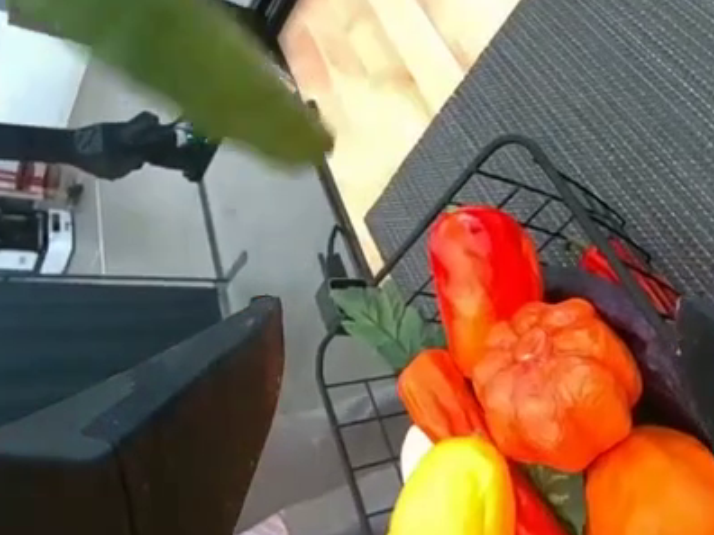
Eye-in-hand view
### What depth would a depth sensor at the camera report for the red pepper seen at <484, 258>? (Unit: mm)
302mm

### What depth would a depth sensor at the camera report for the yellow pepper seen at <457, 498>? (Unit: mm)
252mm

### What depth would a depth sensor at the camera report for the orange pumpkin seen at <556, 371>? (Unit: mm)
257mm

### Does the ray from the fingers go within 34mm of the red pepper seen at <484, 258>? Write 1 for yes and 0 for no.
0

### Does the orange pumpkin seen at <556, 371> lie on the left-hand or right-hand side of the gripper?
Right

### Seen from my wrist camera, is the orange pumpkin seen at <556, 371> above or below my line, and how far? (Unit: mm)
98mm down

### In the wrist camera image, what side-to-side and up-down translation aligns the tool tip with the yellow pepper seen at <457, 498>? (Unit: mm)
0mm to the left, 146mm down

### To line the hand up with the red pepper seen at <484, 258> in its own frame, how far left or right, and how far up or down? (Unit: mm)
16mm to the right, 69mm down

